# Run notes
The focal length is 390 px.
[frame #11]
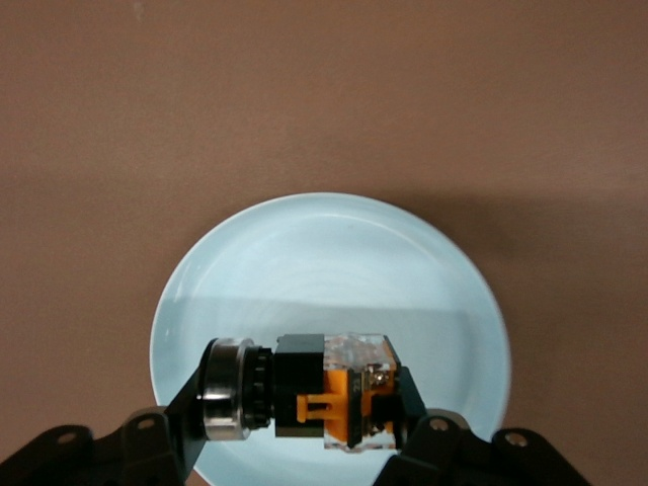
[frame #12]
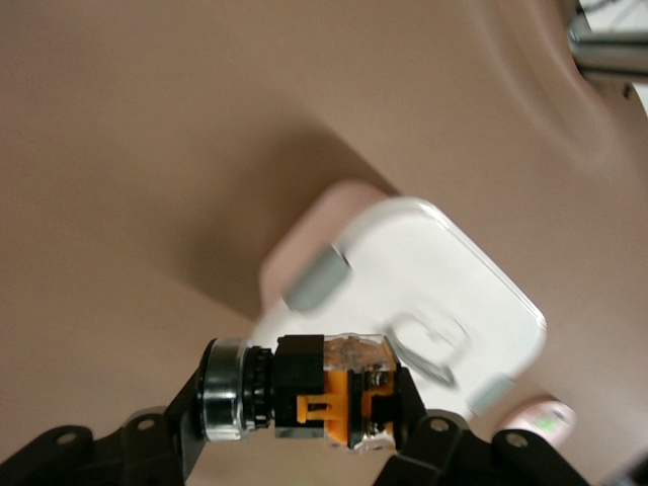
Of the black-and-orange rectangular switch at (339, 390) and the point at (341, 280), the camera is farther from the point at (341, 280).
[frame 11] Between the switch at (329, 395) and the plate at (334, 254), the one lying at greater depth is the plate.
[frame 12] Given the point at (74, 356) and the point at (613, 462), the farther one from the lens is the point at (613, 462).
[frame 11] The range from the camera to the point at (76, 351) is 23.3 centimetres.
